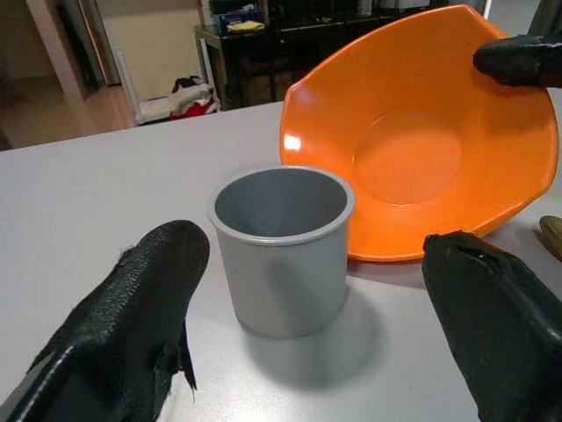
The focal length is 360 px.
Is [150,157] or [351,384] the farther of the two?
[150,157]

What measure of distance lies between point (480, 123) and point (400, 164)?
0.07m

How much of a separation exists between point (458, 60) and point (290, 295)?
23.3cm

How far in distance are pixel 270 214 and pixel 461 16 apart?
0.685ft

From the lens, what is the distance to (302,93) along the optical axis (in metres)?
0.33

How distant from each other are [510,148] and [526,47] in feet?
0.22

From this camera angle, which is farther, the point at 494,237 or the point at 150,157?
the point at 150,157

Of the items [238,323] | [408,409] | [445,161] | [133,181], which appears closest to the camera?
[408,409]

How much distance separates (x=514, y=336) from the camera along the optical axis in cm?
6.6

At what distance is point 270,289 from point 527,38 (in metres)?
0.23

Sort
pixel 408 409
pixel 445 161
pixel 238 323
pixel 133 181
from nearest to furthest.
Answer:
pixel 408 409, pixel 238 323, pixel 445 161, pixel 133 181

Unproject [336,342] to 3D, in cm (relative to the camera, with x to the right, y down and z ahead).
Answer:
(3.2, 7.7, 21.2)

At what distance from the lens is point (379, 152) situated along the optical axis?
330 millimetres

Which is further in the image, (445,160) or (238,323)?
(445,160)

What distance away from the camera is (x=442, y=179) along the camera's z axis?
0.967 ft

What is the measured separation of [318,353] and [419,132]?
213mm

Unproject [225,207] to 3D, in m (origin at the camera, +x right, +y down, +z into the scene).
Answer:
(-0.037, -0.003, 0.227)

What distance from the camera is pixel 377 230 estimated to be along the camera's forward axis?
0.28 metres

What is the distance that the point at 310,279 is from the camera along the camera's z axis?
0.20 meters

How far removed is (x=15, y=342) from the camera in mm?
229

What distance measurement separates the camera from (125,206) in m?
0.36

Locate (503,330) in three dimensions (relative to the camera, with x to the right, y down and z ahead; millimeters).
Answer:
(43, 23, 69)

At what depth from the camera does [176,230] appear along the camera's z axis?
3.48 inches
